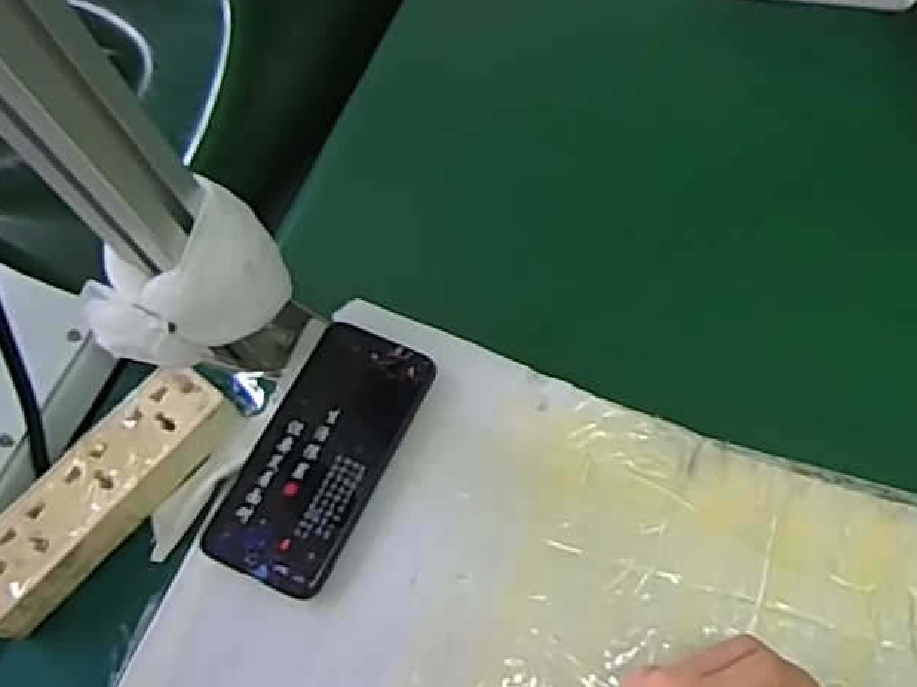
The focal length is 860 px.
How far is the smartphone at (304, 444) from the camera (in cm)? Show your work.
Edge pixels: (381, 337), (251, 578)
Physical span across the line of sight: about 16.1 cm
Apparent span = sqrt((381 - 251)^2 + (578 - 337)^2) = 274 px
Distance from the camera = focal length * physical span / apparent span = 860 * 16.1 / 274 = 50.5 cm
